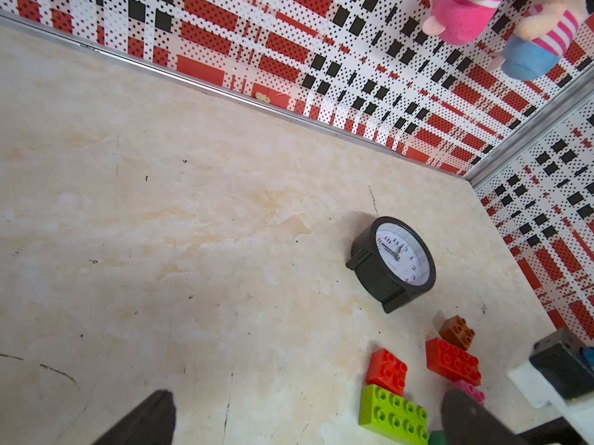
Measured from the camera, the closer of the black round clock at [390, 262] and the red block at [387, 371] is the red block.
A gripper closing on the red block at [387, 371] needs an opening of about 4 cm.
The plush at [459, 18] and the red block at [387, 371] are 39 cm apart.
